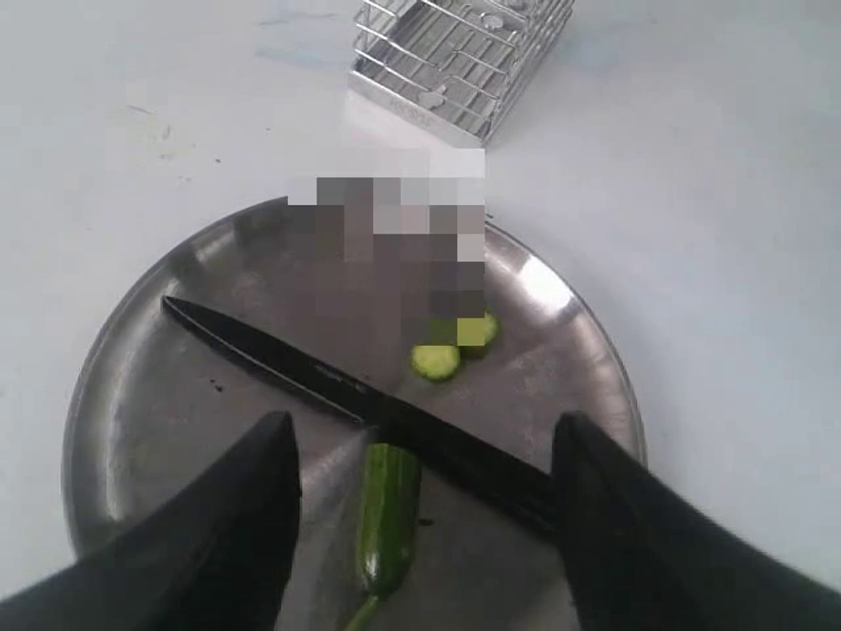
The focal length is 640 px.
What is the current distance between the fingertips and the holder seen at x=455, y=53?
Around 416 millimetres.
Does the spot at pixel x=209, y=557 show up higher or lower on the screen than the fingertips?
Lower.
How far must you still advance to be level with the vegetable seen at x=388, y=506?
Around 123 millimetres.
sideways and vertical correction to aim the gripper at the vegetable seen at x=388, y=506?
Left 14 millimetres; down 112 millimetres.
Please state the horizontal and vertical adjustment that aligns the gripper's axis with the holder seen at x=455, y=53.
Right 26 millimetres; up 65 millimetres.
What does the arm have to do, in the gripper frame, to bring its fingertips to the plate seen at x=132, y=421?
Left 129 millimetres; down 87 millimetres; forward 150 millimetres.
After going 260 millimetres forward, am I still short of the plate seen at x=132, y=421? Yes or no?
No.
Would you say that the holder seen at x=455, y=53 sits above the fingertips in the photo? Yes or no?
Yes.
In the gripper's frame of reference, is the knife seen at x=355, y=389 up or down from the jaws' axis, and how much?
Down 87 millimetres.
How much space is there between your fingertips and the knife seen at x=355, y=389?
Around 202 millimetres.
